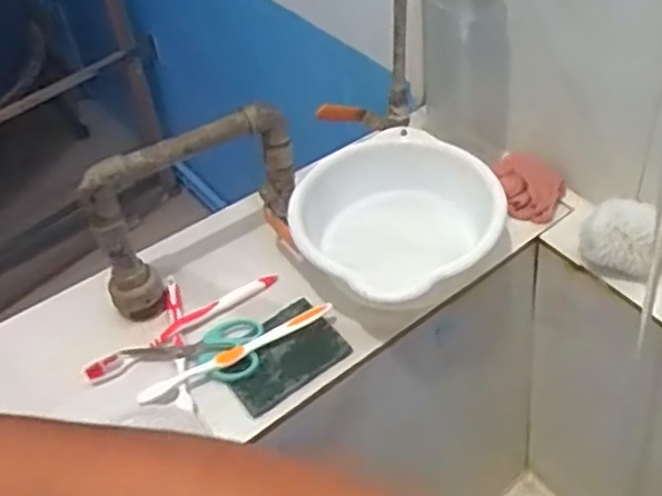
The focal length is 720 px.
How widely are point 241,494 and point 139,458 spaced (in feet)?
0.147

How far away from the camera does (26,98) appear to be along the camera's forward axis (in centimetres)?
172.5

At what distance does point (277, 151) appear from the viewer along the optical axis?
0.700 meters

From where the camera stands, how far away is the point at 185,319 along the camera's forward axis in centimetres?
69.5

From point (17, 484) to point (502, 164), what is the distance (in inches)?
24.45

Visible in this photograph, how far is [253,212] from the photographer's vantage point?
816mm

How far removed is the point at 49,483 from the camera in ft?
1.013

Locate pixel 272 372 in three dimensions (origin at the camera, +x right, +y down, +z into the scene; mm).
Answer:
(-47, 106, 656)

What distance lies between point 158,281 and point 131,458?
15.87 inches

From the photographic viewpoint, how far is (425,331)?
2.371 ft

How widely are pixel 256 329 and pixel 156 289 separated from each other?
0.108m

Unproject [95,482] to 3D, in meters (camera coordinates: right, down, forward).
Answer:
(-0.090, 0.091, 0.312)

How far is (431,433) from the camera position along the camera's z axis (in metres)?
0.788

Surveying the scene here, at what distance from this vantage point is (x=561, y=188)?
763 millimetres

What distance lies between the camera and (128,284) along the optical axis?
0.696 m

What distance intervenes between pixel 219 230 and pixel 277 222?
0.319 feet

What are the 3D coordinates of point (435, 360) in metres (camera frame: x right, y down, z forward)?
(0.111, 0.115, 0.746)

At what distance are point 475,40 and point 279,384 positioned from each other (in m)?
0.392
